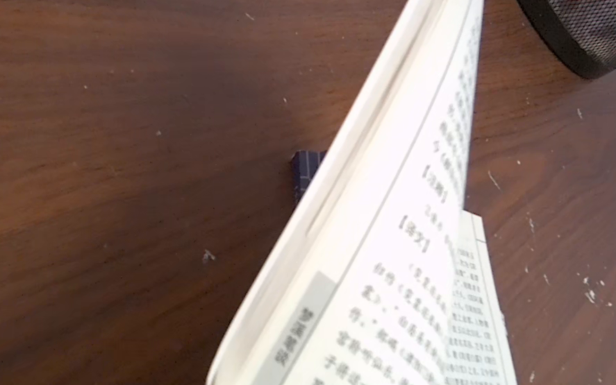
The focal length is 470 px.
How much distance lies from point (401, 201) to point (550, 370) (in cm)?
21.4

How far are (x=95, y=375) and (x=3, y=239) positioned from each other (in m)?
0.046

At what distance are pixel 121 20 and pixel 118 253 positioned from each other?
3.50 inches

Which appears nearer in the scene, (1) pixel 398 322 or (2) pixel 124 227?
(1) pixel 398 322

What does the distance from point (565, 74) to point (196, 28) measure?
389 millimetres

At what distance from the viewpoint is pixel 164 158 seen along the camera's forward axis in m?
0.169

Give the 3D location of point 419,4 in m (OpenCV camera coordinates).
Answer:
(0.029, -0.047, 0.136)

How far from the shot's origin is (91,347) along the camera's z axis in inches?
5.08

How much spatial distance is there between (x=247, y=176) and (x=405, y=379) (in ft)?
0.330

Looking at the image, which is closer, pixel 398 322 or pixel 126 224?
pixel 398 322

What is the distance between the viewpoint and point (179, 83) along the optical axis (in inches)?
7.32

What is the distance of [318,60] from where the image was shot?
0.249 meters

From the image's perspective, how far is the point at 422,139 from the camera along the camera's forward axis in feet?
0.426

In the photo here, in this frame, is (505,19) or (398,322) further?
(505,19)

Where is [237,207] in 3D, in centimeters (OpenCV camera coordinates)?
(-2.9, 0.6, 18.2)

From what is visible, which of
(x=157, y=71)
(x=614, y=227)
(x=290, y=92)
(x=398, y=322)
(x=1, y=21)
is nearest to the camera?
(x=398, y=322)

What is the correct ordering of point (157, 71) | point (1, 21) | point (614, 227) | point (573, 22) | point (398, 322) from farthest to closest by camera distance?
point (573, 22) > point (614, 227) > point (157, 71) > point (1, 21) > point (398, 322)

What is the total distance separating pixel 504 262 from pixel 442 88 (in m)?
0.188

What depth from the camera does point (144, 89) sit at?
0.570 ft

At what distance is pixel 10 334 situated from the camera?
4.59 inches

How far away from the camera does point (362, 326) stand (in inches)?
4.35

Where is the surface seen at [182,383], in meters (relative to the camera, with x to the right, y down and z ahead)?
(-0.041, 0.058, 0.143)

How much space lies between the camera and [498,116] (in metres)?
0.357
